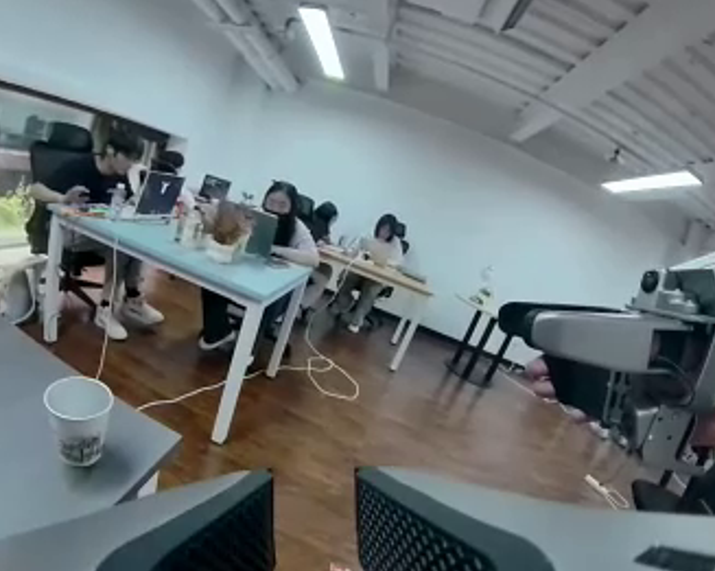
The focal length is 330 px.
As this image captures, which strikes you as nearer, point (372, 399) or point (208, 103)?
point (372, 399)

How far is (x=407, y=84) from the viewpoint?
149.79 inches

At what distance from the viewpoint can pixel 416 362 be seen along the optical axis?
10.649 feet

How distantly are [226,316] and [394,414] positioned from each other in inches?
50.54

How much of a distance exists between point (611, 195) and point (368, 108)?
346.4 centimetres

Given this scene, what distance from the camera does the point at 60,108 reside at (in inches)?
68.95

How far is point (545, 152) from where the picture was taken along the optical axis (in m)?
3.906

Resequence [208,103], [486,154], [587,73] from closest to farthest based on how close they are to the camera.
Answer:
[587,73]
[208,103]
[486,154]

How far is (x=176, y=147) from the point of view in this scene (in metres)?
3.252

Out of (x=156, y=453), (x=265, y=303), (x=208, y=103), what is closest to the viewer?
(x=156, y=453)

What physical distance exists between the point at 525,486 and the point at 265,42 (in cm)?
430.6

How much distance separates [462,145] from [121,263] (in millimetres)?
3919

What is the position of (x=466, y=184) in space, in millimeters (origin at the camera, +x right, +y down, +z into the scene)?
(1376, -1258, 4015)

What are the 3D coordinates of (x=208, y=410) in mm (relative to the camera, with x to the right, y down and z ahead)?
(-721, 613, 1445)

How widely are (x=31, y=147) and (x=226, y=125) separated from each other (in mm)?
2942

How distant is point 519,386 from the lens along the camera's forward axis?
12.392 feet

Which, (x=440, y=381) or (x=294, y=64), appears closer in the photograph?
(x=440, y=381)

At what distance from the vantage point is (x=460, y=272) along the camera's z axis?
4.135m

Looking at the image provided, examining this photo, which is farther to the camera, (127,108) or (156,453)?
(127,108)

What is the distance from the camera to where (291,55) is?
3590 mm

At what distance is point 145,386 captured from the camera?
54.74 inches

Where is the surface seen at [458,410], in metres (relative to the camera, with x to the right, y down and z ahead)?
(0.834, 1.006, 2.558)

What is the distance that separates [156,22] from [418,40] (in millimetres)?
2466
